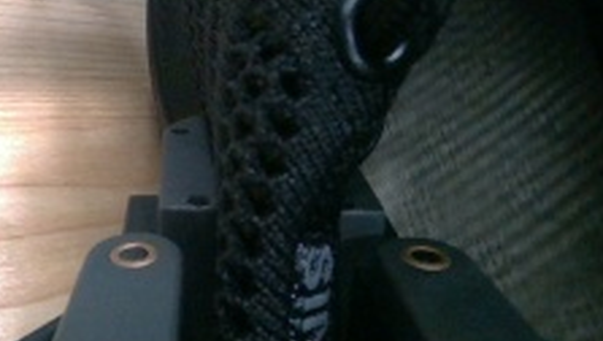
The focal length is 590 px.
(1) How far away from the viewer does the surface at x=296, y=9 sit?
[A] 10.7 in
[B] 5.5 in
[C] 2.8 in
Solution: C
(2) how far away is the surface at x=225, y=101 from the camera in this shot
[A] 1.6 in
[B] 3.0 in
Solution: B
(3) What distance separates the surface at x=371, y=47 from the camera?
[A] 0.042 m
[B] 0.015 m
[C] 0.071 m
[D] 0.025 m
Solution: C
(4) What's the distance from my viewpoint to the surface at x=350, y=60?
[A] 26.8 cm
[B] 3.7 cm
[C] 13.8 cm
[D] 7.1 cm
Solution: D
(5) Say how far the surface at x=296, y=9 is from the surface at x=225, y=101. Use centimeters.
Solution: 1.5 cm.
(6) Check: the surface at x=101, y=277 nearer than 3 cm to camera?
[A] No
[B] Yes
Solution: A
